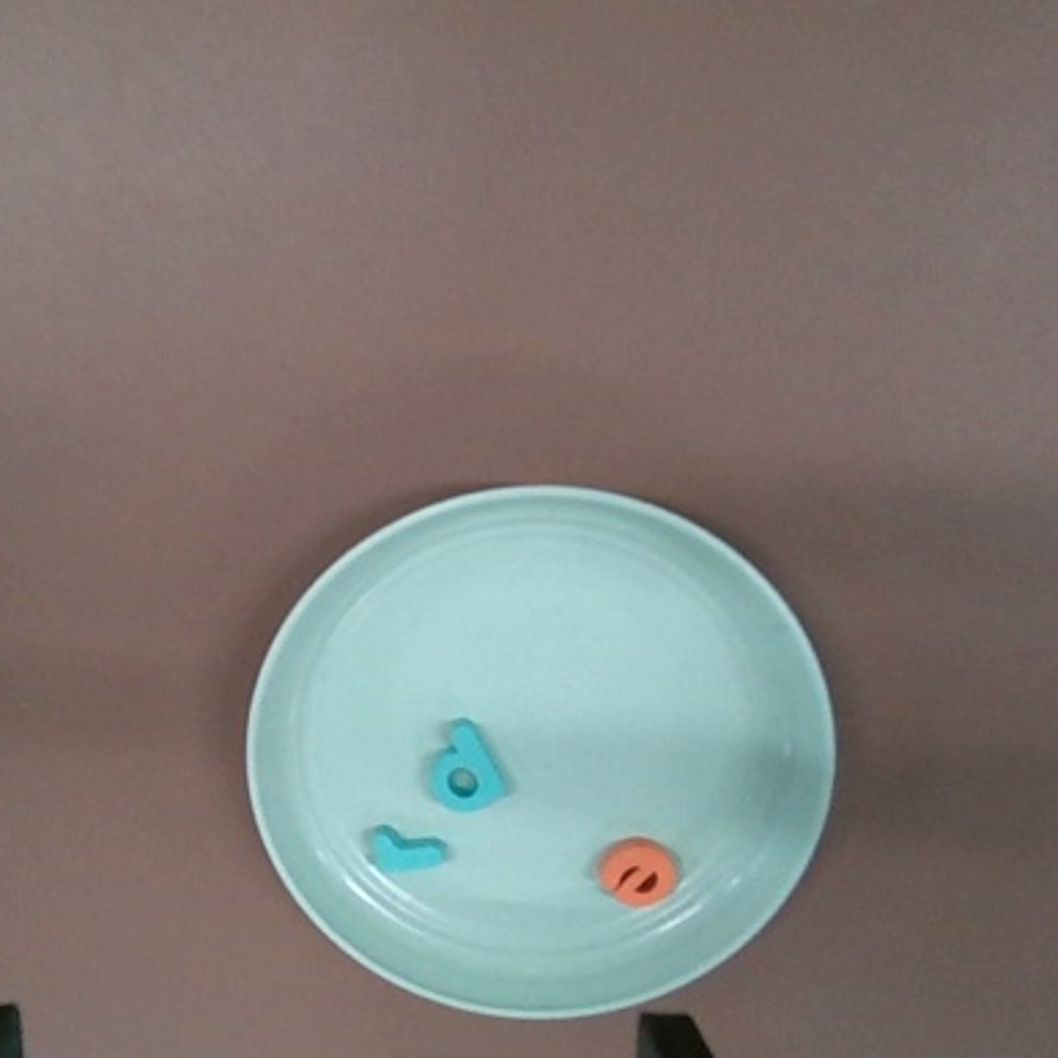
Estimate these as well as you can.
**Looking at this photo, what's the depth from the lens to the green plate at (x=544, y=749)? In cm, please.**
About 38.1 centimetres.

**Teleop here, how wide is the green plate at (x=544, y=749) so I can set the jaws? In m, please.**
0.198 metres

